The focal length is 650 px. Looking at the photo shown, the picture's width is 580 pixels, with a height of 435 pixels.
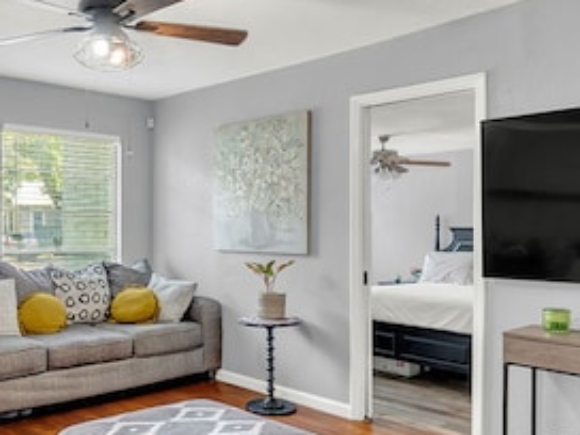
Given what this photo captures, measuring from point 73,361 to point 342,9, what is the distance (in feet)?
9.01

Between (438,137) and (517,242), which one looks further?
(438,137)

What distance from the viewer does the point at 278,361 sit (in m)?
4.71

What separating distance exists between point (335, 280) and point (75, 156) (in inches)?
97.7

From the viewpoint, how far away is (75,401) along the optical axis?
14.0ft

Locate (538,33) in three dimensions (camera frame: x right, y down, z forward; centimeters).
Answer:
(121, -91, 347)

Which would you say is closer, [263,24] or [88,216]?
[263,24]

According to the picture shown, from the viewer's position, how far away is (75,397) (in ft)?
13.6

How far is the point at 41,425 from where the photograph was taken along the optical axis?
3.85m

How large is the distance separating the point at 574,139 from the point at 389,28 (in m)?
1.24

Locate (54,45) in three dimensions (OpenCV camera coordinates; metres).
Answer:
(-1.51, -1.08, 3.98)

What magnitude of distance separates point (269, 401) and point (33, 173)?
8.51ft

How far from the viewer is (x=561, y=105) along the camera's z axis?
3.40 metres

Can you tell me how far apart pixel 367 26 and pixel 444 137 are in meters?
3.37

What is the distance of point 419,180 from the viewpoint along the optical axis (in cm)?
842

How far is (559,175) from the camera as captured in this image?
3317mm

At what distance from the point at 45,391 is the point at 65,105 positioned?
7.73 ft

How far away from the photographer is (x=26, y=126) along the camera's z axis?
488cm

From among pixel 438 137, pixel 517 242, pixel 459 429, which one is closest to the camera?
pixel 517 242

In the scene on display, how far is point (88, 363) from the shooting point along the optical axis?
4.23 metres

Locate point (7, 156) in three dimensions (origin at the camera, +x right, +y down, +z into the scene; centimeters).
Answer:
(-222, -47, 483)

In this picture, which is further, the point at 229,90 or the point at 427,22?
the point at 229,90

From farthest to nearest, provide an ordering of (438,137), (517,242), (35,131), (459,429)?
(438,137)
(35,131)
(459,429)
(517,242)
